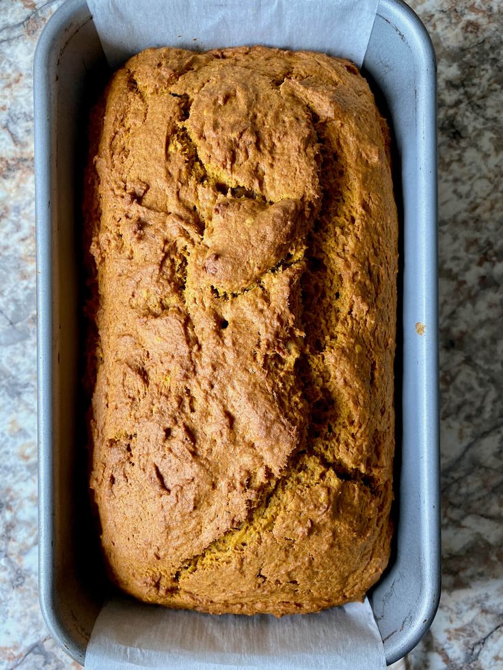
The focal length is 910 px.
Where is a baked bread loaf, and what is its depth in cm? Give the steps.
Location: (244, 329)
Edge pixels: (236, 50), (248, 612)
Span in the image = sqrt((248 - 236)**2 + (612 - 50)**2) = 562 px
Real span ~ 20.5 cm
Distance = focal length * real span / span in the image = 910 * 20.5 / 562 = 33.2 cm
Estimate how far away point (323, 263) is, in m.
0.34
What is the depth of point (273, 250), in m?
0.32
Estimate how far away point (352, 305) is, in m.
0.34
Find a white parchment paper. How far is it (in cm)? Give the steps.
Location: (233, 639)
Edge pixels: (91, 639), (381, 641)
Span in the image = sqrt((381 - 91)**2 + (641 - 639)**2) = 290 px
Real span ~ 10.8 cm
Distance = focal length * real span / span in the image = 910 * 10.8 / 290 = 33.9 cm
